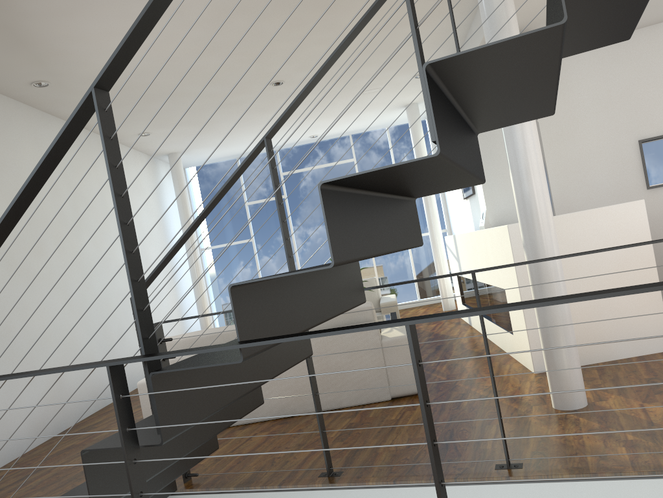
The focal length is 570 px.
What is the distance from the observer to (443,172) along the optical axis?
1354 mm

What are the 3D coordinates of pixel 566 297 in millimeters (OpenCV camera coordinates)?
(389, 56, 950)

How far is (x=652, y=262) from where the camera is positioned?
3.15m

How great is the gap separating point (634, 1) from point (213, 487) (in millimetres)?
2221

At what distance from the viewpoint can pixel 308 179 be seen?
25.4 ft

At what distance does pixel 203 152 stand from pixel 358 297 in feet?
18.1

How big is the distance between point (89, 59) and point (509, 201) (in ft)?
11.5

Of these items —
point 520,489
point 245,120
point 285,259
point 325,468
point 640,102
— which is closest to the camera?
point 520,489

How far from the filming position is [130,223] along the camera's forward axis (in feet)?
4.41

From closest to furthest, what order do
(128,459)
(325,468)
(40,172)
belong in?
(128,459)
(40,172)
(325,468)

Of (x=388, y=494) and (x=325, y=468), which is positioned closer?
(x=388, y=494)

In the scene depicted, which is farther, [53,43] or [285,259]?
[285,259]

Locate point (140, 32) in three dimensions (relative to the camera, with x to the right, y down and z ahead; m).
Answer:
(-0.43, -0.52, 1.28)

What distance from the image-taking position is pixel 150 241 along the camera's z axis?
6240 millimetres

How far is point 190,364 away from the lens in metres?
1.33

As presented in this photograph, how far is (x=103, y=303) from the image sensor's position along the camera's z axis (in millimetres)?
4937

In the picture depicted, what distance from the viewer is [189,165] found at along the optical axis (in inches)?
302

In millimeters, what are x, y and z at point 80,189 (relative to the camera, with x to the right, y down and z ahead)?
(-2147, -636, 4912)

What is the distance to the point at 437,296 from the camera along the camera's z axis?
25.0 feet

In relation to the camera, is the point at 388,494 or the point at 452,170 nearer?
the point at 452,170

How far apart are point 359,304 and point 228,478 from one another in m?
1.05

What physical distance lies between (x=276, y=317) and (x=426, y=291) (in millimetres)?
6412

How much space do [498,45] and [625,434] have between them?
5.59 ft
